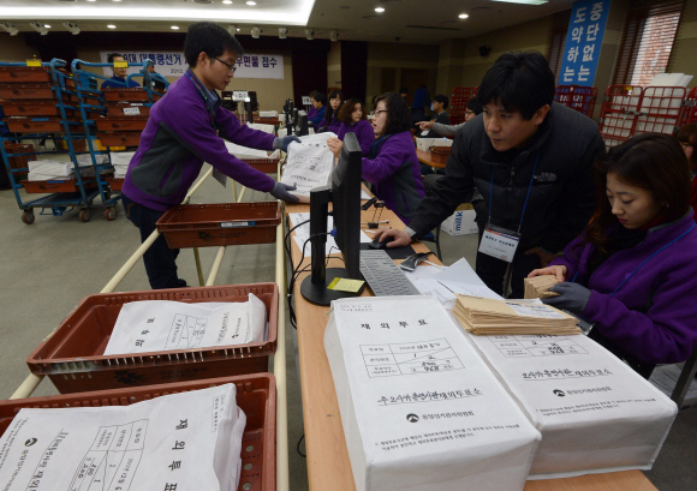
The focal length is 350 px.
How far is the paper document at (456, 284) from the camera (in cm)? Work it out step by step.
Opposite edges: (409, 275), (503, 298)
True size: about 29.6 cm
Size in the image = sqrt((503 - 409)^2 + (298 - 275)^2) = 97 px
Depth = focal length * true size / size in the image = 350 * 29.6 / 97 = 106.8 cm
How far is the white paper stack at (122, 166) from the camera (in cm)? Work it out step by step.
Opposite edges: (122, 151), (122, 178)
True size: about 30.3 cm
Size in the image = 178 - 151 = 27 px
Depth = focal length * true size / size in the image = 350 * 30.3 / 27 = 392.8 cm
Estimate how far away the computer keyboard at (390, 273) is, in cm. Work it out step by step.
Opposite edges: (360, 250), (419, 294)
True size: about 22.5 cm
Size in the image = sqrt((419 - 360)^2 + (294 - 250)^2) = 74 px
Depth = focal length * true size / size in the image = 350 * 22.5 / 74 = 106.4 cm
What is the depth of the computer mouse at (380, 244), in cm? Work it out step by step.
Opposite edges: (370, 244), (393, 239)
True size: about 9.4 cm
Size in the image = sqrt((393 - 370)^2 + (244 - 239)^2) = 24 px
Depth = focal length * true size / size in the image = 350 * 9.4 / 24 = 137.1 cm
